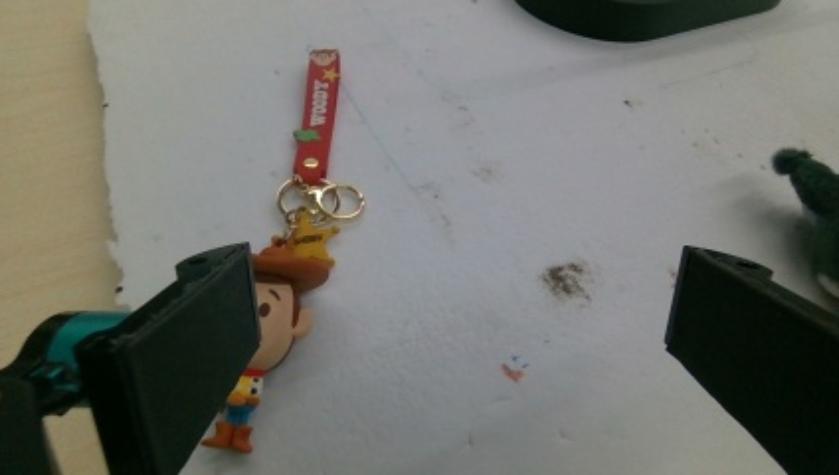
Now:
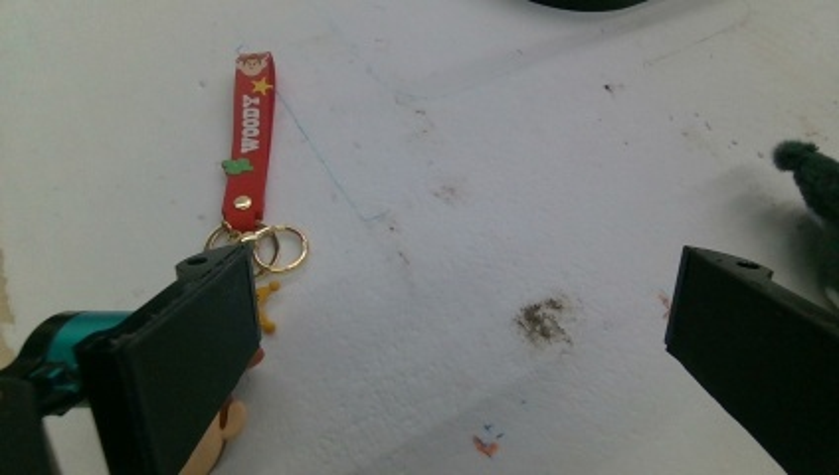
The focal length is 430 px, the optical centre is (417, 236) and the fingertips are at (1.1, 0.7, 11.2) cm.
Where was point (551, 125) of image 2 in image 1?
[576, 128]
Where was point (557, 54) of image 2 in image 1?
[583, 73]
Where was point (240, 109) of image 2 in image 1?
[311, 91]
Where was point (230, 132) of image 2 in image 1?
[302, 109]
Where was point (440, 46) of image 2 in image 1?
[481, 59]
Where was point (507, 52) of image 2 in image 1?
[539, 68]
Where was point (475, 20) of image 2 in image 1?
[513, 41]
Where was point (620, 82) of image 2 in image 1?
[638, 99]
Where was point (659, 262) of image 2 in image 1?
[669, 244]
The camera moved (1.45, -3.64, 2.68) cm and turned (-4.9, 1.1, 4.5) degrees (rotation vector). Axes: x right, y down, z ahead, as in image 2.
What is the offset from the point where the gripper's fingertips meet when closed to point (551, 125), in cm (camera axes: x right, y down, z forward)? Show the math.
Same point in image 1: (576, 128)
Lens distortion: small
Corrected for the turn = (576, 128) rotated by (4.9, -1.1, -4.5) degrees = (560, 77)
Disparity in y = 77 - 125 = -48 px
Pixels from centre = 77 - 236 = -159 px
Depth = (focal length · move down - pixels from centre · move ahead) / disparity = (430 · (-3.64) - (-159) · 2.68) / (-48) = (-1565.2 - (-426.12)) / (-48) = -1139.08 / (-48) = 23.7 cm
Right of the camera = (x - centre x) · depth / focal length = (551 - 417) · 23.7 / 430 = 7.4 cm
Down from the camera = (y - centre y) · depth / focal length = (125 - 236) · 23.7 / 430 = -6.1 cm
Offset = (right, down, depth) - fingertips = (7.4, -6.1, 23.7) - (1.1, 0.7, 11.2) = (6.3, -6.8, 12.5) cm
Would the fingertips close on that exact spot? no
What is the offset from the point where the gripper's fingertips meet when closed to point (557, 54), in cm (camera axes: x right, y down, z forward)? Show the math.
Same point in image 1: (583, 73)
Lens distortion: small
Corrected for the turn = (583, 73) rotated by (4.9, -1.1, -4.5) degrees = (565, 18)
Disparity in y = 18 - 54 = -36 px
Pixels from centre = 18 - 236 = -218 px
Depth = (focal length · move down - pixels from centre · move ahead) / disparity = (430 · (-3.64) - (-218) · 2.68) / (-36) = (-1565.2 - (-584.24)) / (-36) = -980.96 / (-36) = 27.2 cm
Right of the camera = (x - centre x) · depth / focal length = (557 - 417) · 27.2 / 430 = 8.9 cm
Down from the camera = (y - centre y) · depth / focal length = (54 - 236) · 27.2 / 430 = -11.5 cm
Offset = (right, down, depth) - fingertips = (8.9, -11.5, 27.2) - (1.1, 0.7, 11.2) = (7.8, -12.2, 16.0) cm
Would the fingertips close on that exact spot? no
